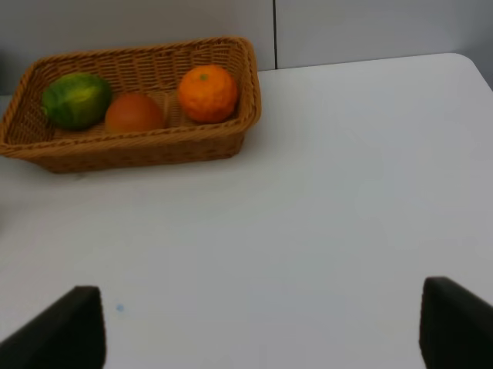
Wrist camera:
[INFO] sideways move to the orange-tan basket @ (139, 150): 12 cm left.
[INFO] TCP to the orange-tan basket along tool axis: 41 cm.
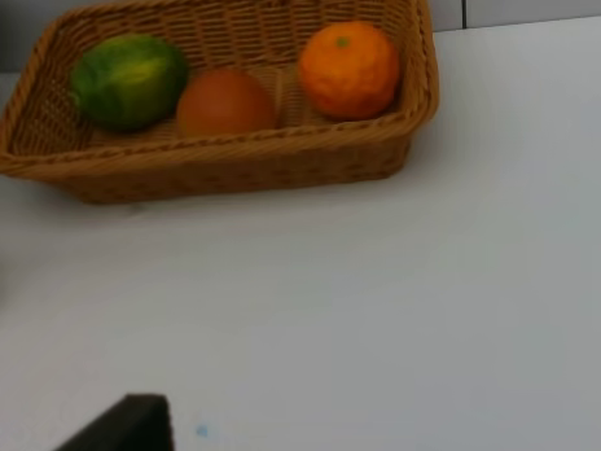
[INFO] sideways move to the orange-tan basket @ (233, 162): 12 cm left.
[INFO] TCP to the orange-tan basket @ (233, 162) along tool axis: 41 cm.
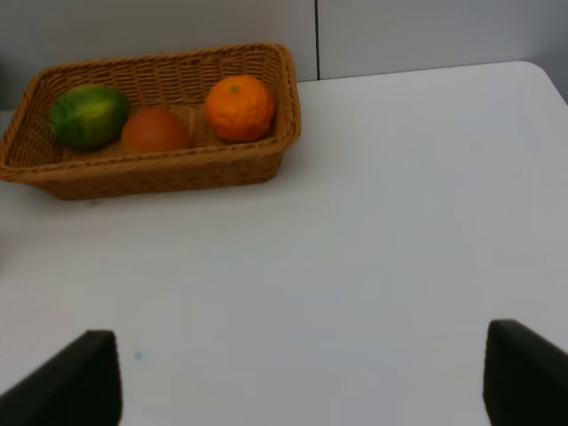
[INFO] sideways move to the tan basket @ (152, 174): 13 cm left.
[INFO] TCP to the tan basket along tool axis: 41 cm.
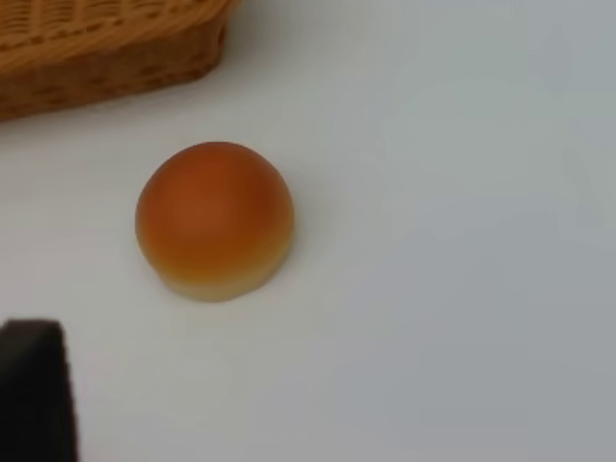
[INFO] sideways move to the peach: 9 cm left.
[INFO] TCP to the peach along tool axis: 29 cm.
